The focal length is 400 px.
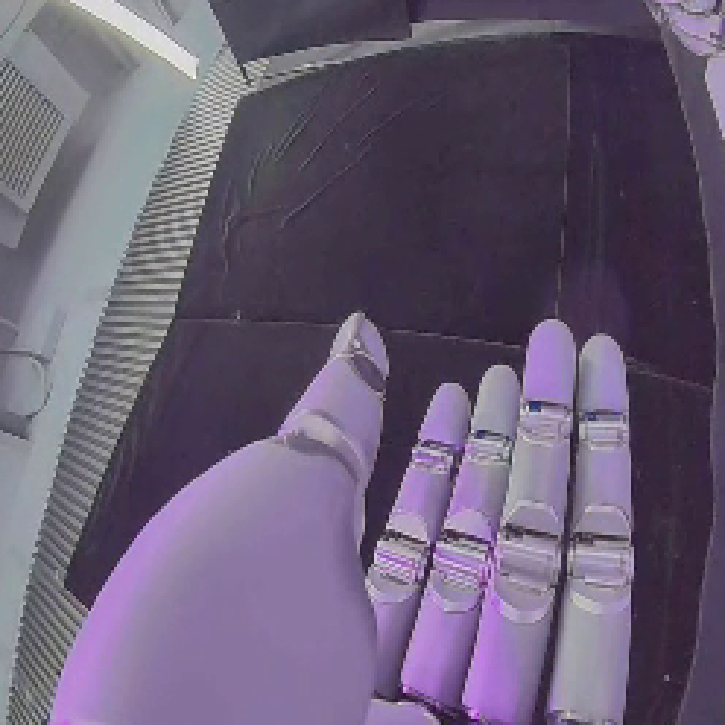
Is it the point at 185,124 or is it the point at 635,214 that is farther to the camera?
the point at 185,124

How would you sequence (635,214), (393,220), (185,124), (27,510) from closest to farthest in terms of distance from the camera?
(635,214), (393,220), (27,510), (185,124)

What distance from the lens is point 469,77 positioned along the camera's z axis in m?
1.001

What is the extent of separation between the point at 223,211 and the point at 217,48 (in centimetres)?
106.8

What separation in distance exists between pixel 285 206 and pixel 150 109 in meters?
1.274

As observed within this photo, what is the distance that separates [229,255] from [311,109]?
1.479ft

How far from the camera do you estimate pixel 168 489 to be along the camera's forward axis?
882 mm

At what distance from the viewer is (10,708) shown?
2.761ft

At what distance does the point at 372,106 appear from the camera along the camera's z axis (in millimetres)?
1074

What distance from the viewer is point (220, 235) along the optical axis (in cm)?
113.4

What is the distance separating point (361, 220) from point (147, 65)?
1934mm

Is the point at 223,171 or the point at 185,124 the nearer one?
the point at 223,171

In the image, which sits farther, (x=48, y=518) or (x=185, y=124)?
(x=185, y=124)

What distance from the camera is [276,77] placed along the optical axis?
1.315 meters

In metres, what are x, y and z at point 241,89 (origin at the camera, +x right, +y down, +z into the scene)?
(-0.452, -0.896, 1.446)

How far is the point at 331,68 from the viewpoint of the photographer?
1.210m

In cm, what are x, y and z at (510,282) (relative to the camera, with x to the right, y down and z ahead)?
(28.9, -13.3, 76.1)

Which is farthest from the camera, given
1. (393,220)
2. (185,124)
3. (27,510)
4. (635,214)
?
(185,124)

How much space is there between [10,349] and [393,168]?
1.908 m

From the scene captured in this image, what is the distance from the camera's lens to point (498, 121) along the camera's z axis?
910mm

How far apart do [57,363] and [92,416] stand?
398mm

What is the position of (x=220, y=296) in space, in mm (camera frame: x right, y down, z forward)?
(-385, -155, 1052)

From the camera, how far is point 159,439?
0.955m
